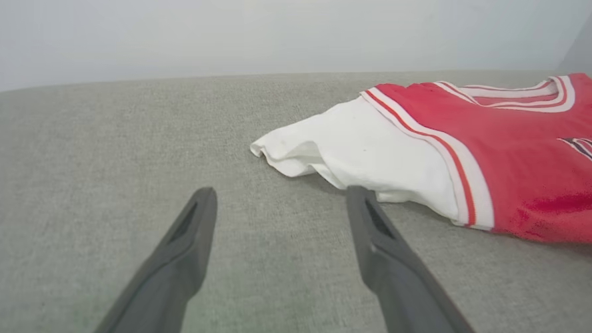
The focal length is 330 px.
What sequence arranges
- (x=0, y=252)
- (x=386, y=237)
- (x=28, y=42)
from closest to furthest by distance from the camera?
(x=386, y=237) < (x=0, y=252) < (x=28, y=42)

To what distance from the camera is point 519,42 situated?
1.968 feet

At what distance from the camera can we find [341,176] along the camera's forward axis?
20.0cm

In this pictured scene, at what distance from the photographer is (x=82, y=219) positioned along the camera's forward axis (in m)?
0.18

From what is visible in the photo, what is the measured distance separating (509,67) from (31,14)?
804 millimetres

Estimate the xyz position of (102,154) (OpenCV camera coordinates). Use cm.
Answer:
(-13.8, -0.8, 22.6)

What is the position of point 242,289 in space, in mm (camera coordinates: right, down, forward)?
(-27, 61, 161)

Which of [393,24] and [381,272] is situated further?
[393,24]

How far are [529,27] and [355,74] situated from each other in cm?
45.4

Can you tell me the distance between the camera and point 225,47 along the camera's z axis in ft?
1.66

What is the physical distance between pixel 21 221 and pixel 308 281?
0.554 ft

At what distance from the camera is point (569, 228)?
0.577 ft

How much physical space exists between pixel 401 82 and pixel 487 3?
1.109 feet

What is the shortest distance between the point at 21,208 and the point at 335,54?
481 millimetres

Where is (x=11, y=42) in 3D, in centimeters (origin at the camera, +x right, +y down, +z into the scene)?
(-40.4, -17.6, 43.6)

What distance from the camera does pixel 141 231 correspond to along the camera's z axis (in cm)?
18.1

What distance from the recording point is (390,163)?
20.9 cm

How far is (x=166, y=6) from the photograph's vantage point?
450mm

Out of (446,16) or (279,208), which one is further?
(446,16)

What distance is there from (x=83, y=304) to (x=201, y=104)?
18.0 centimetres

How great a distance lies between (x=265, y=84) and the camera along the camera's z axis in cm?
32.1

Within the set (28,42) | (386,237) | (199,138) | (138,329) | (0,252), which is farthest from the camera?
(28,42)

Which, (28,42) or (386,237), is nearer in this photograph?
(386,237)
